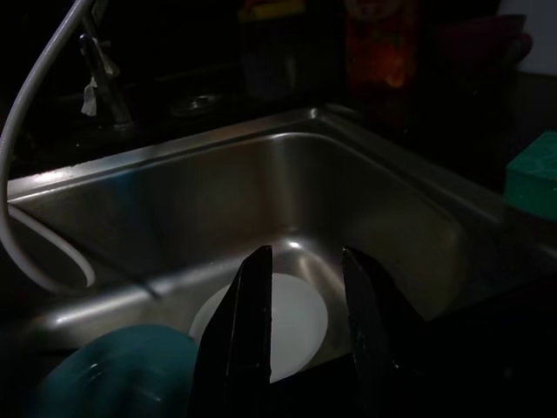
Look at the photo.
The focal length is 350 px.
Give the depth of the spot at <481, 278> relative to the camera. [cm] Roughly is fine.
It's roughly 21 centimeters from the lens.
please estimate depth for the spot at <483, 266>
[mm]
217 millimeters or so.
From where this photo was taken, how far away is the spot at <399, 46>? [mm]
Close to 417 millimeters.
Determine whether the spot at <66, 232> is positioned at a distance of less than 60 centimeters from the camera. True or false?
true
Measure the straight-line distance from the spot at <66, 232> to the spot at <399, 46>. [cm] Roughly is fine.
It's about 47 centimeters.
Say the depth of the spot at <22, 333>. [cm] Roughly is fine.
Its depth is about 45 centimeters.
